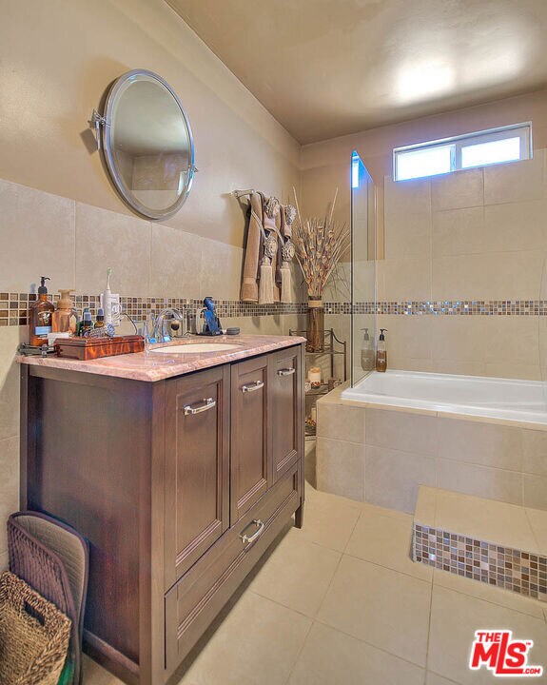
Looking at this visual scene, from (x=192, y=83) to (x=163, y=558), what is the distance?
2115mm

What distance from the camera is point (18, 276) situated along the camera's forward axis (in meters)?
1.07

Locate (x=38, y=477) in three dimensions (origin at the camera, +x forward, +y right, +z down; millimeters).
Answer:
(1066, -733, 420)

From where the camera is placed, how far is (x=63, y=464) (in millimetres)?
1004

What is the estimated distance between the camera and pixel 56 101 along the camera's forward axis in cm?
115

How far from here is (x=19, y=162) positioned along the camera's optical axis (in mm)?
1066

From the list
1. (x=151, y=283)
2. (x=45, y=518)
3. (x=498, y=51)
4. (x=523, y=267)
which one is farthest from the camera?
(x=523, y=267)

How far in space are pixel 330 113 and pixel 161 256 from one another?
6.28ft

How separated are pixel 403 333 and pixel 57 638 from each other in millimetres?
2606

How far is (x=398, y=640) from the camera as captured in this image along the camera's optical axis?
1.11m

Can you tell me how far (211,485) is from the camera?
104 centimetres

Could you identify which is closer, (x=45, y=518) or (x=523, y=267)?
(x=45, y=518)

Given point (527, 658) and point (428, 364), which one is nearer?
point (527, 658)

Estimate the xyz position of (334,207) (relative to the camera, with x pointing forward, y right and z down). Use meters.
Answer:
(2.96, 0.53, -1.17)

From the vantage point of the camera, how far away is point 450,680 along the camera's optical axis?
0.99 meters

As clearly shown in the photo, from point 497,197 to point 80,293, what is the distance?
2740mm

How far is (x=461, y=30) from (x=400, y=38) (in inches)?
12.1

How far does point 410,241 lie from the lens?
2.72 meters

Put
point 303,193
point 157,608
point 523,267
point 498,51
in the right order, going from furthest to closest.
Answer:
point 303,193 → point 523,267 → point 498,51 → point 157,608

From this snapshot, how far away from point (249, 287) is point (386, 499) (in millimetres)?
1461

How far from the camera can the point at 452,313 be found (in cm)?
259

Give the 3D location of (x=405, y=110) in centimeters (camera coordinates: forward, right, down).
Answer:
(253, 98, -171)

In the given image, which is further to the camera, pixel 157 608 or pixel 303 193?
pixel 303 193
